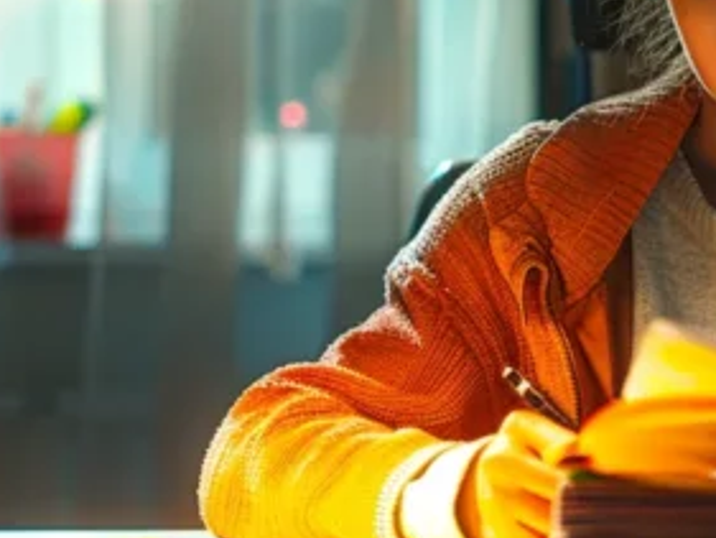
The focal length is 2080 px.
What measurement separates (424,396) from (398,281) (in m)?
0.09

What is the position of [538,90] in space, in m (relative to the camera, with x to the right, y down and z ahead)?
(0.18, -0.18, 2.11)

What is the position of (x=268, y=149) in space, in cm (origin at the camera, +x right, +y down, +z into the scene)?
(-9, -13, 223)

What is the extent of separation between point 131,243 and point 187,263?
8 cm

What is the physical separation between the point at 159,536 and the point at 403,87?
3.53 feet

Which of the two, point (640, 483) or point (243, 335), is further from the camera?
point (243, 335)

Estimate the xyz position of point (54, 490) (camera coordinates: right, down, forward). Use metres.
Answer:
(-0.32, 0.24, 2.31)

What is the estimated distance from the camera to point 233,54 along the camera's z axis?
218cm

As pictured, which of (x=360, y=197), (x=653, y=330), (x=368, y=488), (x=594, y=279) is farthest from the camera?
(x=360, y=197)

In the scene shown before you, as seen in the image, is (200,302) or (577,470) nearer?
(577,470)

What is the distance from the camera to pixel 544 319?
132 cm

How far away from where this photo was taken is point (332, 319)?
7.29ft

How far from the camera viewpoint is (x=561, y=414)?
131cm

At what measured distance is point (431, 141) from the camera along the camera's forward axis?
2.23 m

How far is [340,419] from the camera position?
1151 millimetres

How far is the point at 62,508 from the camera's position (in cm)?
231

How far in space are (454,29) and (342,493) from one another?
4.00 ft

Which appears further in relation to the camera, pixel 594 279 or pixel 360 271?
pixel 360 271

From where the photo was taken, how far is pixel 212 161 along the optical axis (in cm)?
218

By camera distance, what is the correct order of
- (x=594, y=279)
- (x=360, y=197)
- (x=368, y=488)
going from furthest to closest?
(x=360, y=197)
(x=594, y=279)
(x=368, y=488)

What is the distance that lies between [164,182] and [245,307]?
173 millimetres

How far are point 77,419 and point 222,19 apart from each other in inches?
18.2

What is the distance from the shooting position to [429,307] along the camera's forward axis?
1322mm
